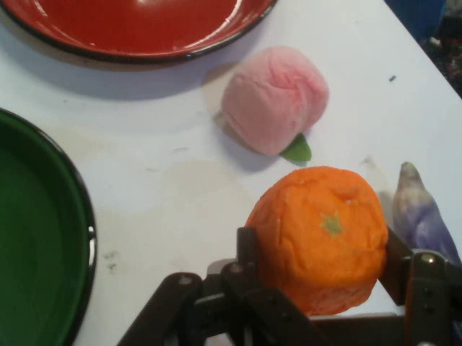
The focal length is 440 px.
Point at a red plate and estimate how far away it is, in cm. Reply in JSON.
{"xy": [114, 30], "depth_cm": 34.9}
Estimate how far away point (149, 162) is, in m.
0.307
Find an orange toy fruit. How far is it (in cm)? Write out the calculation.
Location: (320, 223)
Edge pixels: (301, 170), (340, 311)
Size in pixels = √((340 - 301)² + (311 - 170)²) = 146 px
True size ≈ 5.5 cm
Distance from the camera = focal length · true size / size in pixels = 440 · 5.5 / 146 = 16.6 cm
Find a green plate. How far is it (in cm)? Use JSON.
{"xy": [47, 220], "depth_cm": 26.1}
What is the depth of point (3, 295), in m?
0.243
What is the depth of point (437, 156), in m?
0.345
